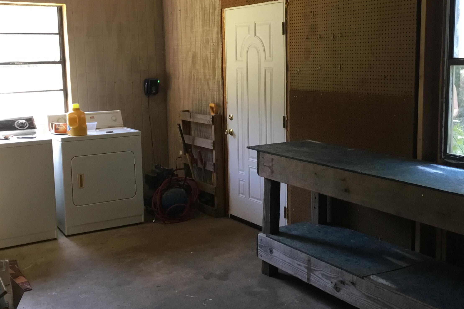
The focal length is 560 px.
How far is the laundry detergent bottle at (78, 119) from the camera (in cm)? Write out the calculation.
Opposite edges: (76, 103), (77, 135)
True size ≈ 30.1 cm
Size in pixels = √((77 - 76)² + (135 - 103)²) = 32 px
Depth = focal length · true size / size in pixels = 560 · 30.1 / 32 = 526.8 cm
